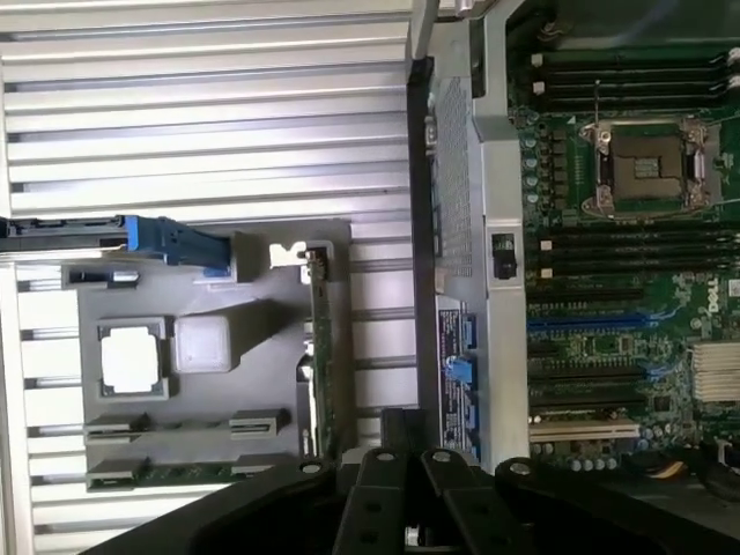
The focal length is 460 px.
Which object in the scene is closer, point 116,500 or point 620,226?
point 620,226

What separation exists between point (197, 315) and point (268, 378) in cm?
14.9

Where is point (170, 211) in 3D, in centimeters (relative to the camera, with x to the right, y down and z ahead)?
(-16.2, -5.9, 36.9)

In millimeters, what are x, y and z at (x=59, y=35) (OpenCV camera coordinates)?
(-254, -203, 369)

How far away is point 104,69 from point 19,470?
33.5 cm

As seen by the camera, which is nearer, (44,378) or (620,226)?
(620,226)

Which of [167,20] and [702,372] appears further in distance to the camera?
[167,20]

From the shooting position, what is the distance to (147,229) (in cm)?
20.5

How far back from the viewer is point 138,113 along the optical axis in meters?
0.37

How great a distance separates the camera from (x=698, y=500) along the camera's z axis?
0.31 metres

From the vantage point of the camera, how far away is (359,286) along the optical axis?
1.213ft

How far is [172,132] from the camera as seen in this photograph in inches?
14.57

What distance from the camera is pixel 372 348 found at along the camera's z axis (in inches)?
14.58

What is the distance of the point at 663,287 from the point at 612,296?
0.144 feet

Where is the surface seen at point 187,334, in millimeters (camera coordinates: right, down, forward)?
(-88, 25, 221)

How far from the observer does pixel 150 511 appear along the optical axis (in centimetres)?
37.0

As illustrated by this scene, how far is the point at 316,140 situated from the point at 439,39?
13.0 centimetres

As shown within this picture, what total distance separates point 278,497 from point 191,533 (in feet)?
0.06

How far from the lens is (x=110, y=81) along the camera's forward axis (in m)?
0.37

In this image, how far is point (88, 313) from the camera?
0.36 metres

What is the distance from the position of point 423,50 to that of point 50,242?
242mm
